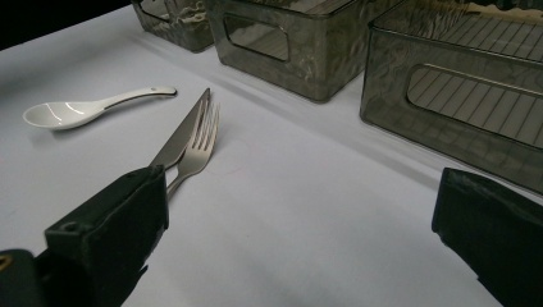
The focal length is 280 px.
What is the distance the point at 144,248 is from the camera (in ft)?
0.253

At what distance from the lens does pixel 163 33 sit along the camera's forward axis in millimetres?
383

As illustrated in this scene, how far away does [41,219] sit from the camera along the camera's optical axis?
19.6 cm

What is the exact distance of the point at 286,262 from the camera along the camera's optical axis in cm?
15.3

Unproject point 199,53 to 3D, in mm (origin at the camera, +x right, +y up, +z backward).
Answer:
(-90, 126, -347)

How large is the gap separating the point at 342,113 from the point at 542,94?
0.401 feet

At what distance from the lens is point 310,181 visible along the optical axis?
7.45 inches

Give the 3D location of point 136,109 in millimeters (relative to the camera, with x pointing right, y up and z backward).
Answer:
(-135, 44, -278)

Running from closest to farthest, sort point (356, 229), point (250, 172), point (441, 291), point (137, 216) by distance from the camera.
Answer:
point (137, 216), point (441, 291), point (356, 229), point (250, 172)

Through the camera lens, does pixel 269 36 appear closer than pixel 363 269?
No

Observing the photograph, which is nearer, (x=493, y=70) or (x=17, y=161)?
(x=493, y=70)

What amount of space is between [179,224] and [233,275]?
51 millimetres

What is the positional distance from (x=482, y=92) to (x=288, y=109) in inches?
6.38

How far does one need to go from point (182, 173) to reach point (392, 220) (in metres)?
0.145

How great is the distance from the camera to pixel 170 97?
0.284 metres

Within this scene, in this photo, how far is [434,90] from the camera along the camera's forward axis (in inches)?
9.45

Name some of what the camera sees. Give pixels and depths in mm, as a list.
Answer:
- white spoon (77,109): 271 mm
- fork (201,147): 224 mm
- knife (182,137): 233 mm

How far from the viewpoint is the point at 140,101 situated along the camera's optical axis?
28.7 cm
